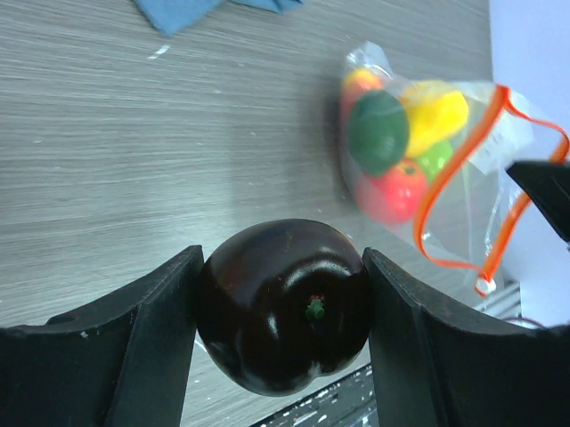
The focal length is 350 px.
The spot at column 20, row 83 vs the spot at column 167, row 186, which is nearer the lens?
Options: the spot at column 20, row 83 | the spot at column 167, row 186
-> the spot at column 20, row 83
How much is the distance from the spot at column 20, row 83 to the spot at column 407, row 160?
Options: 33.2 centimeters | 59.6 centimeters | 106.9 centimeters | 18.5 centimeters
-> 33.2 centimeters
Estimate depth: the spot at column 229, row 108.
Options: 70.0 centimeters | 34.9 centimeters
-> 34.9 centimeters
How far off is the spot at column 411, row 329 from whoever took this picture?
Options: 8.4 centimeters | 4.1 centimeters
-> 8.4 centimeters
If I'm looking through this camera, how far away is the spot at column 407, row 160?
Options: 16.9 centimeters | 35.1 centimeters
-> 35.1 centimeters
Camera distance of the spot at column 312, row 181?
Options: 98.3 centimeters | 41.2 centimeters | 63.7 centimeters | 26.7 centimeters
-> 41.2 centimeters
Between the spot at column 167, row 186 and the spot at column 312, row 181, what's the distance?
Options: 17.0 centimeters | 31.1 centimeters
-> 17.0 centimeters
